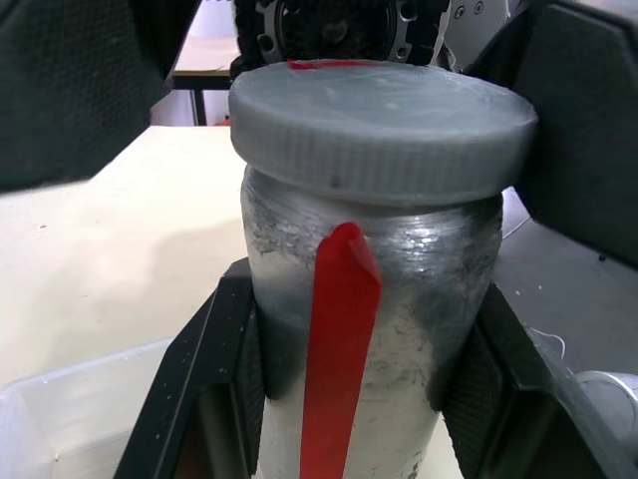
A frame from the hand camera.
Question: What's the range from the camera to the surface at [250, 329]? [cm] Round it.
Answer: 7

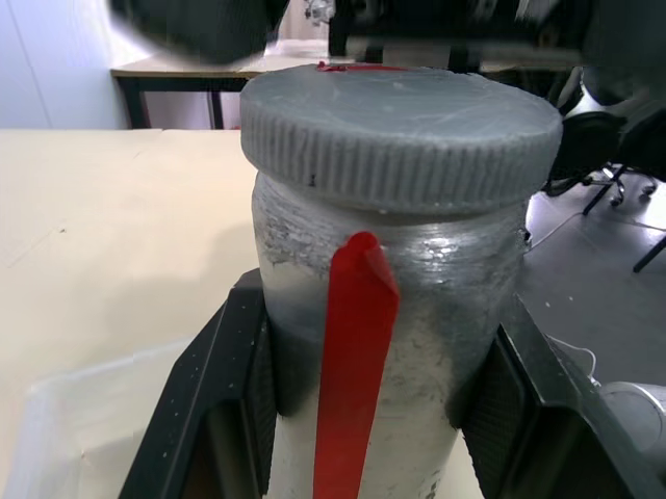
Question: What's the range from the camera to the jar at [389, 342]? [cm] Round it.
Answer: 6

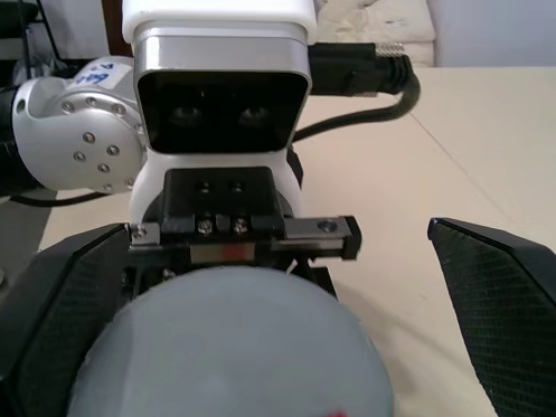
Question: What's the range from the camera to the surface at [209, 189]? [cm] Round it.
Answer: 13

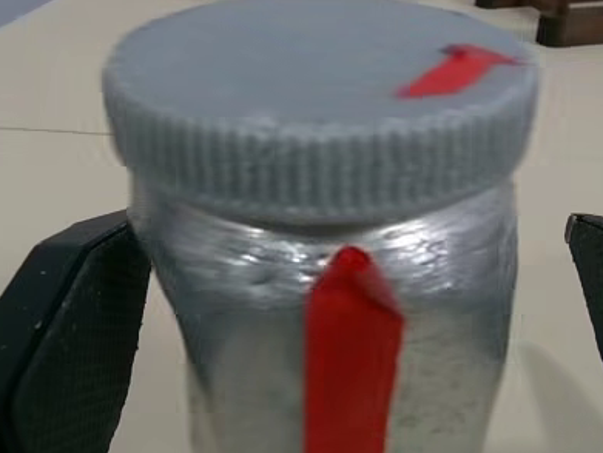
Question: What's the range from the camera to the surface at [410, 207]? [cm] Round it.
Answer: 6

